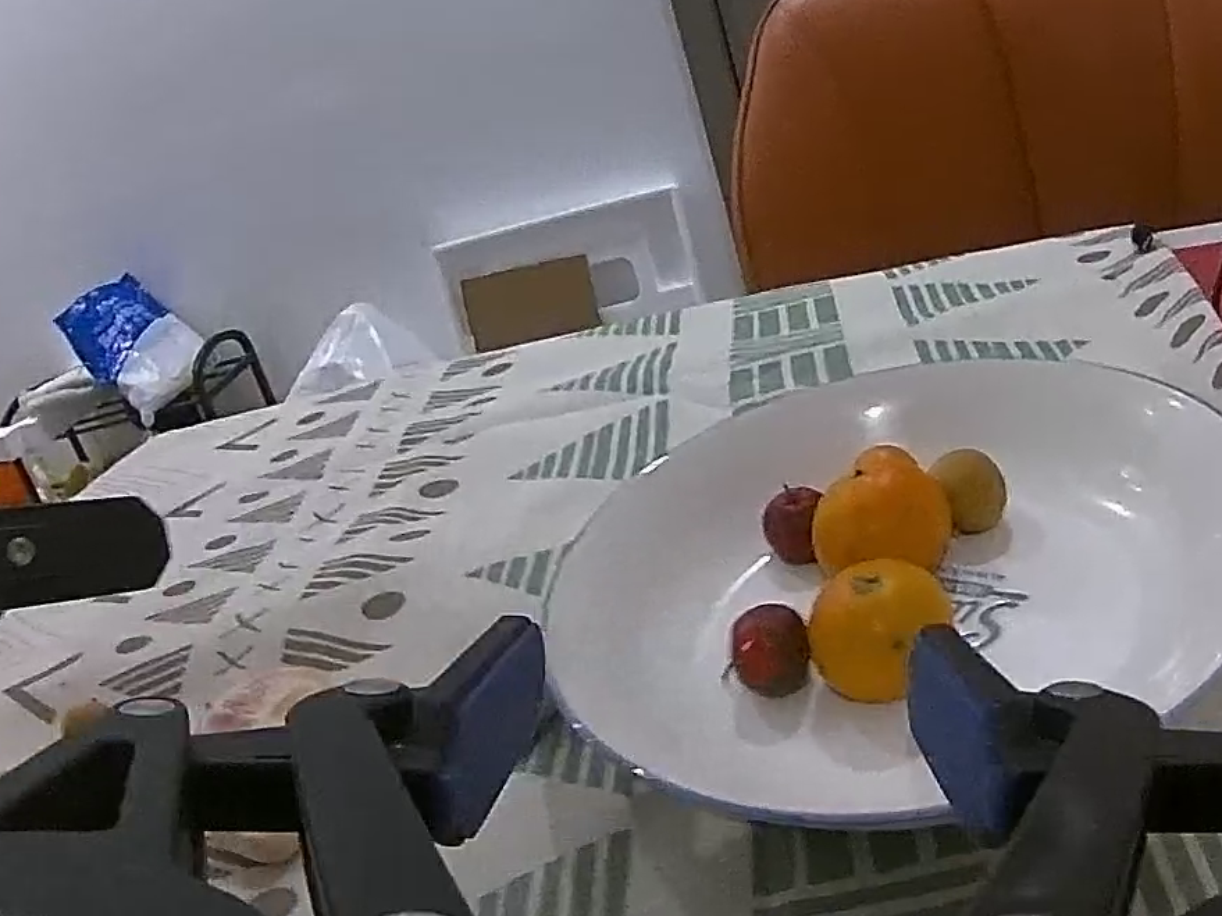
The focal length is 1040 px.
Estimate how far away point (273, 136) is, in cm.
178.8
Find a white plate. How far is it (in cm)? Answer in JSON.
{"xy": [1135, 556], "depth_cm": 28.5}
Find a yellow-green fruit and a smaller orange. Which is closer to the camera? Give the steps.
Yellow-green fruit: pixel (972, 487), depth ≈ 31.7 cm
Smaller orange: pixel (865, 619), depth ≈ 25.9 cm
Compare the depths: 25.9 < 31.7
Answer: smaller orange
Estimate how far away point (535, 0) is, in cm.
166.2
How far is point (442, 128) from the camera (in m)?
1.77
